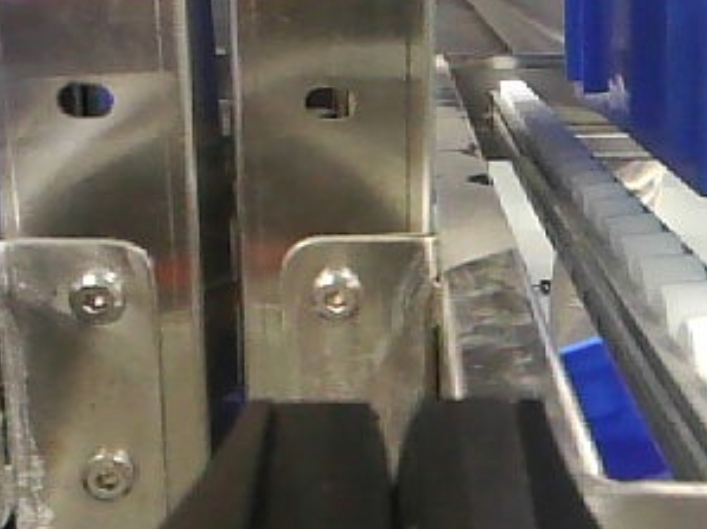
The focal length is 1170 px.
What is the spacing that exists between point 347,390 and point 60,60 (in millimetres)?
113

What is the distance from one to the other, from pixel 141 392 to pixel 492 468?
0.21 meters

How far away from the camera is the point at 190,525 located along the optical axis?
0.316 feet

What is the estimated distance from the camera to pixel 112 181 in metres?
0.28

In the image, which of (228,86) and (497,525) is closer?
(497,525)

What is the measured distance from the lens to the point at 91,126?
27.9 cm

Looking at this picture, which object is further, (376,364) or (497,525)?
(376,364)

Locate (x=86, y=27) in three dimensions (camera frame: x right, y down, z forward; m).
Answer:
(-0.062, -0.055, 0.268)

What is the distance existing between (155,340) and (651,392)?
13.7cm

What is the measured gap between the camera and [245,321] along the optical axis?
30.4 centimetres

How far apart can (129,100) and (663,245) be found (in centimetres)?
23.8

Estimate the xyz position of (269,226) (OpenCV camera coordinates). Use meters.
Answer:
(-0.021, -0.009, 0.290)

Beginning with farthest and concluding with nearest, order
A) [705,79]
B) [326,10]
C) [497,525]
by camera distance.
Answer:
[705,79] > [326,10] > [497,525]

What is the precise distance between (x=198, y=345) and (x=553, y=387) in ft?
0.31

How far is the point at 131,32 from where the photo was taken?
10.41 inches

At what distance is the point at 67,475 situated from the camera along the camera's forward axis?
0.31m

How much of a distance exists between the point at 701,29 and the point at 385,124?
295 mm

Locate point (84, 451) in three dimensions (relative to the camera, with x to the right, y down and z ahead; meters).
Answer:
(-0.068, 0.047, 0.305)

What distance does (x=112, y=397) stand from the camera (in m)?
0.30

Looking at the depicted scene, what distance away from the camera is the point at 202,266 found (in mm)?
290

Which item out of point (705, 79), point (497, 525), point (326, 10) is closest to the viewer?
point (497, 525)

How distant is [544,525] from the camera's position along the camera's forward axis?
94mm

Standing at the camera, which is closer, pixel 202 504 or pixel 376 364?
pixel 202 504
